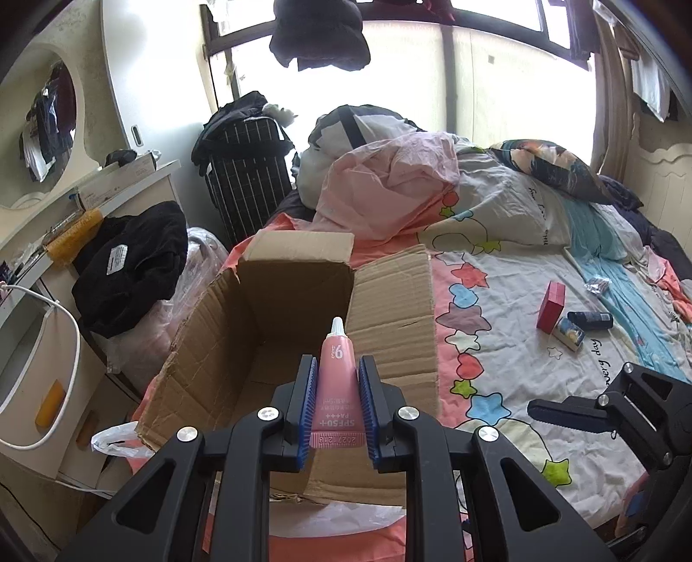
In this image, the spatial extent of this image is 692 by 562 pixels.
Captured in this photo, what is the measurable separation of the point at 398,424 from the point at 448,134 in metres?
0.781

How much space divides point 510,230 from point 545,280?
0.153m

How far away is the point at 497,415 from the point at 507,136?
148.6 centimetres

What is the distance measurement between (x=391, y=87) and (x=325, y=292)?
1286 mm

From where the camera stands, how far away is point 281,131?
31.99 inches

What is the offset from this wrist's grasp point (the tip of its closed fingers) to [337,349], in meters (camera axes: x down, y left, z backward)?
(-0.009, -0.001, 0.005)

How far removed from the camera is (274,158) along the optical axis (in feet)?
2.702

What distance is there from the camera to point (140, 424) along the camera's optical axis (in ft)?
0.546

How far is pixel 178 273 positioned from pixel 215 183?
63.2 cm

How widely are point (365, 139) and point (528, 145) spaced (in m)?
0.473

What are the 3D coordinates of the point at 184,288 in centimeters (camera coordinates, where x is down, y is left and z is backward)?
(-1.5, 27.8, -43.6)

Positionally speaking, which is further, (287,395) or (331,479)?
(331,479)

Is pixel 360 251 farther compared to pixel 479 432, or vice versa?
pixel 360 251

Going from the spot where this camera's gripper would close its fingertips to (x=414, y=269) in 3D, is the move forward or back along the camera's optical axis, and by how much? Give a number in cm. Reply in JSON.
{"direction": "forward", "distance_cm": 10.6}

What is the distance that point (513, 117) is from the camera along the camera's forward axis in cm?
95.4

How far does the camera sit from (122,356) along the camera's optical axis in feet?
1.032

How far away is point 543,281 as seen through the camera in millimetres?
460

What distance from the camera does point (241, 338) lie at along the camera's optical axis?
1.173 ft

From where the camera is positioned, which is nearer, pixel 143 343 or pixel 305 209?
pixel 143 343

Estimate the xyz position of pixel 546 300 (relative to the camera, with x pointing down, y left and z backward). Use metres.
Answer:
(0.007, -0.366, -0.357)

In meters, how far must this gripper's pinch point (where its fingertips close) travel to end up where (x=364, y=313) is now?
0.105

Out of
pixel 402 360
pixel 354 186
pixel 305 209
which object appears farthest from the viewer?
pixel 305 209

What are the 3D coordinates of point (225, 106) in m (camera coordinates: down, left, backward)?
(-0.869, 0.506, -0.915)

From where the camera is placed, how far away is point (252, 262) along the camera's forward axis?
321 millimetres

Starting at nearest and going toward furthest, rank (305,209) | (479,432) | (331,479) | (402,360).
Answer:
1. (479,432)
2. (331,479)
3. (402,360)
4. (305,209)

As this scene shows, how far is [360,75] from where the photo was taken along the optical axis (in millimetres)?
986

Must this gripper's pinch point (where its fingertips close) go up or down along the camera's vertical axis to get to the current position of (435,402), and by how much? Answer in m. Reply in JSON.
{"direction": "down", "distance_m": 0.028}
